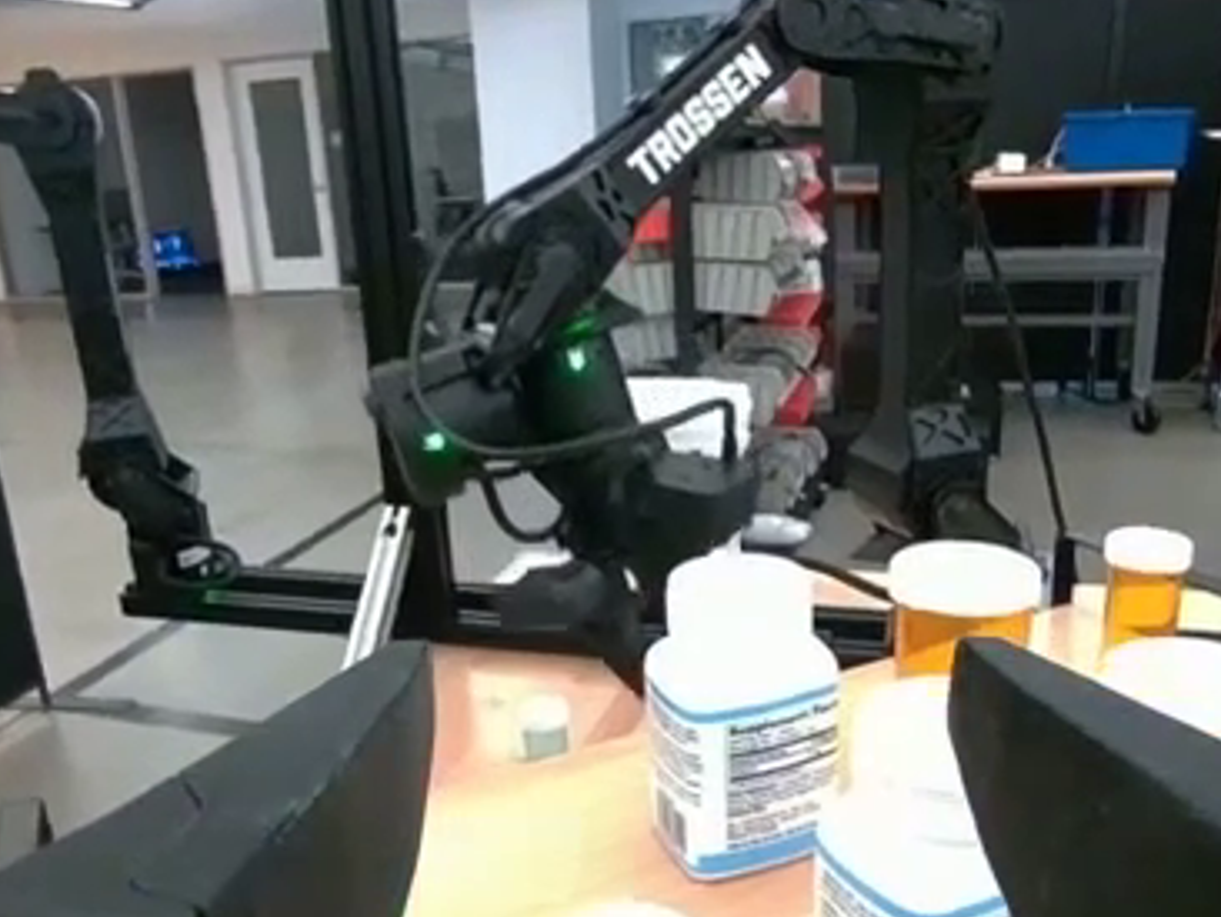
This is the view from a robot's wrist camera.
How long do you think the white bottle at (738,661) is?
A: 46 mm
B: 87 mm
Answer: B
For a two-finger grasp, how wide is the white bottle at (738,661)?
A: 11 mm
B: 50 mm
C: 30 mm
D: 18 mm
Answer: B
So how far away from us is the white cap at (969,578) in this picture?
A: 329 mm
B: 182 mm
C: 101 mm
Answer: A
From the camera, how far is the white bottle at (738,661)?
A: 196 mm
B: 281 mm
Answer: B
